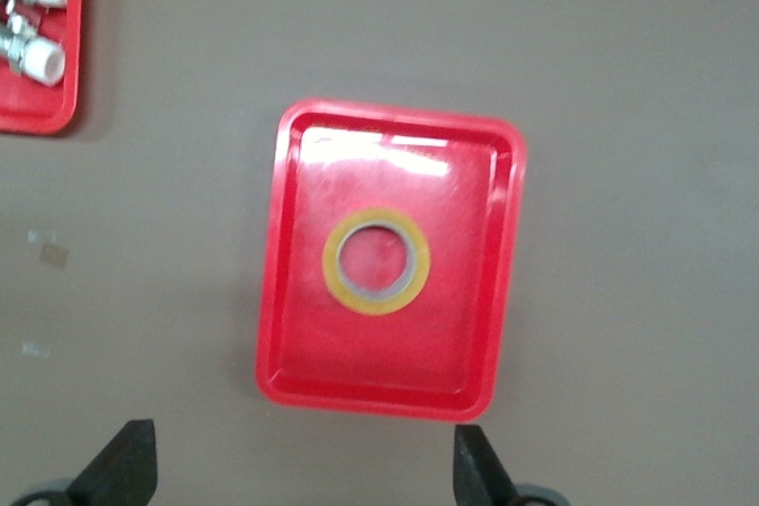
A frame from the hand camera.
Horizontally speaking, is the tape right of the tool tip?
yes
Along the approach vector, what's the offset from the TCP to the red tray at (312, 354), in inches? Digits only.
16
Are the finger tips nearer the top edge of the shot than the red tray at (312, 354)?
no
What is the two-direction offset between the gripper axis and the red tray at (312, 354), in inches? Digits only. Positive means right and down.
(-1, 4)
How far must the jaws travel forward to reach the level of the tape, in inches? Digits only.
16
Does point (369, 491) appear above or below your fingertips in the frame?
below
